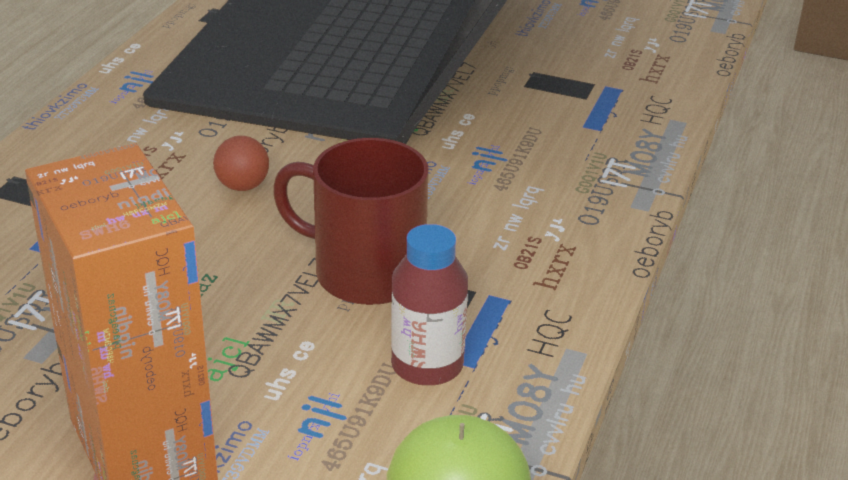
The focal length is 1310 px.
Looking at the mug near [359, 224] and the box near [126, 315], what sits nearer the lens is the box.
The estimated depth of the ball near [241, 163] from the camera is 0.990 m.
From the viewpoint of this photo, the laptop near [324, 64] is 1.164 m away.
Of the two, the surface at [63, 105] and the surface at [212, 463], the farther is the surface at [63, 105].
